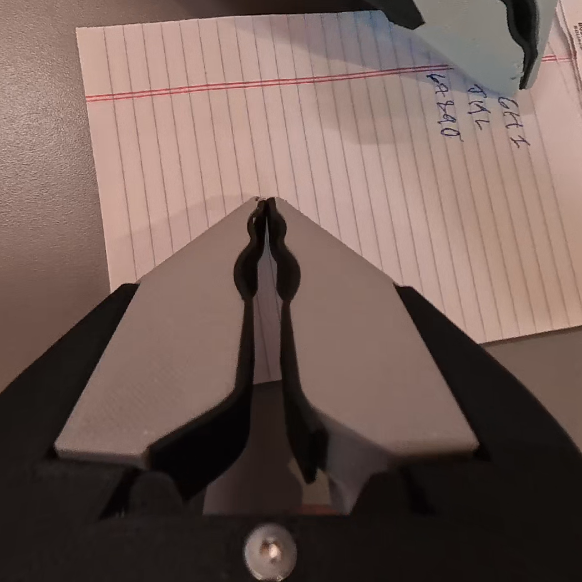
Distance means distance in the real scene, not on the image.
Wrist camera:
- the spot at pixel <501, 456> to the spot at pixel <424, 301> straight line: 3.4 cm
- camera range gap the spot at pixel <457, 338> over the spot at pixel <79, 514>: 2.8 cm
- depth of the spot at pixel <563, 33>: 17.4 cm
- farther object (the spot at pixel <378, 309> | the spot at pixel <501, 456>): The spot at pixel <378, 309>
